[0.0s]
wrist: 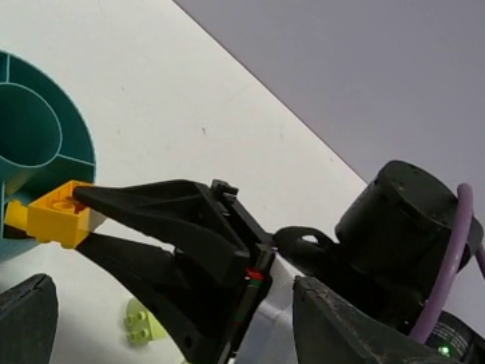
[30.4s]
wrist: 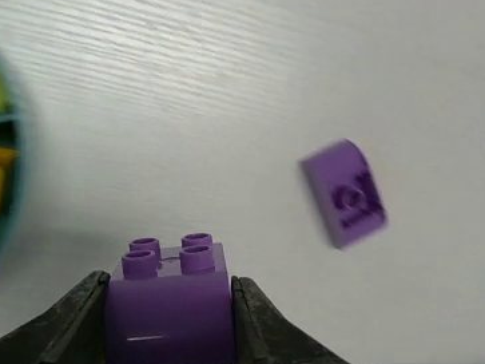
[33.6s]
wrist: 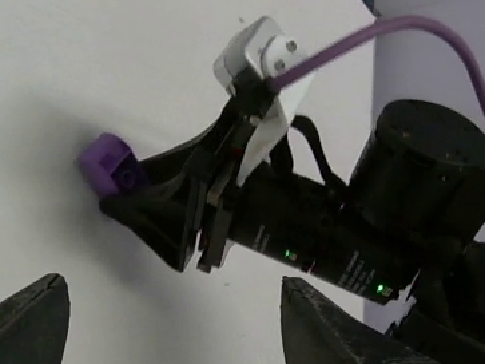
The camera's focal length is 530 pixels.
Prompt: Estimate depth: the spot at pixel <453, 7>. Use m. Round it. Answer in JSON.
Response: {"value_m": 0.91}

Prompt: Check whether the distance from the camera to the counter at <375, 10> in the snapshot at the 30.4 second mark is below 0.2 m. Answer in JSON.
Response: {"value": false}

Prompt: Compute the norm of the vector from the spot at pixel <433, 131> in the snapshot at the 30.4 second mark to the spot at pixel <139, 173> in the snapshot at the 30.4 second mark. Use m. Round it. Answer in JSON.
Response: {"value_m": 0.19}

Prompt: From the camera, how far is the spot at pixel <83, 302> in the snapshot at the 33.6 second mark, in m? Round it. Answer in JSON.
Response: {"value_m": 0.37}

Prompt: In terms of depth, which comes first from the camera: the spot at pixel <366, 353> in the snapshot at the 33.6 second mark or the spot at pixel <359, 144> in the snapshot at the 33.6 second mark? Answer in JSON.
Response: {"value": "spot at pixel <366, 353> in the snapshot at the 33.6 second mark"}

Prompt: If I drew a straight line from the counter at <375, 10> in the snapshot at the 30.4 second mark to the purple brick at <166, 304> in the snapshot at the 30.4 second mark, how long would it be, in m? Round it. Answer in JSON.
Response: {"value_m": 0.27}

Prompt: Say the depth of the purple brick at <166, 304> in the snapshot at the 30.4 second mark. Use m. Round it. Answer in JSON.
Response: {"value_m": 0.13}

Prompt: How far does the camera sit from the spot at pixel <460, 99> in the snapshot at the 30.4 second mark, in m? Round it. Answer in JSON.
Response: {"value_m": 0.36}

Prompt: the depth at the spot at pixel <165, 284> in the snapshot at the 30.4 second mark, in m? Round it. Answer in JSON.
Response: {"value_m": 0.13}

